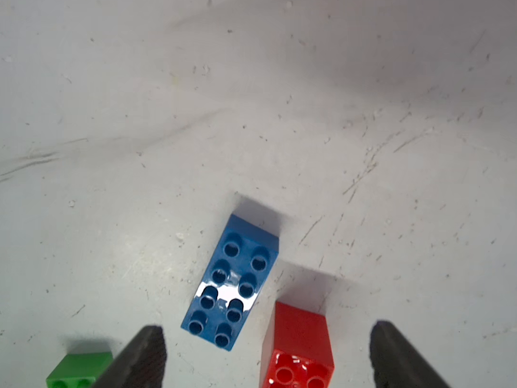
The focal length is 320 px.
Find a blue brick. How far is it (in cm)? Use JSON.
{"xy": [246, 251], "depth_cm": 17.5}
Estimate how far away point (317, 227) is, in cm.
18.9
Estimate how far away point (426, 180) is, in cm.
18.1
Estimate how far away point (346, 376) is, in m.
0.204
